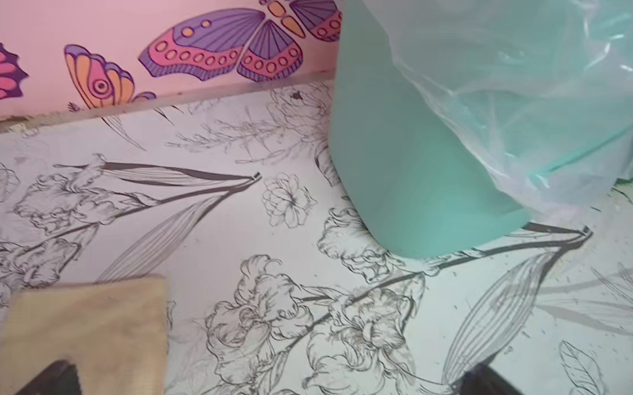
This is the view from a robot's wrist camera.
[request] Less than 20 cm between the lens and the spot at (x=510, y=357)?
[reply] No
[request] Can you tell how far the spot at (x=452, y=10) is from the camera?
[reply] Approximately 18.7 cm
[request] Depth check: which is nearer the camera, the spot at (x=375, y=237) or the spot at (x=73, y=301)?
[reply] The spot at (x=73, y=301)
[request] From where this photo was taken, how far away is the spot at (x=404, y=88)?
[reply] Approximately 25.6 cm
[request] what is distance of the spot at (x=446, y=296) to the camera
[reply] Approximately 37.6 cm
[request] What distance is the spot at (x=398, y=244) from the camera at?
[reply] Approximately 37.1 cm
